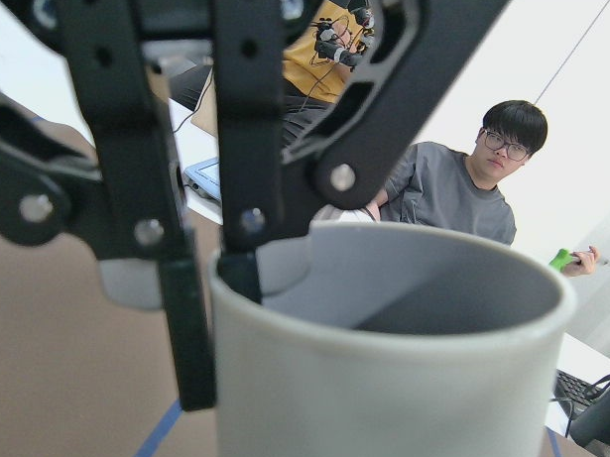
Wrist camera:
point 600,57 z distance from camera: 207.6 cm.
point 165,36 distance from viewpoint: 8.0 cm.
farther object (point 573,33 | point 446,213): Point 573,33.
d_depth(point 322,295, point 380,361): 7.8 cm.
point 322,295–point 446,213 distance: 139.8 cm.
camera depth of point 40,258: 41.9 cm.
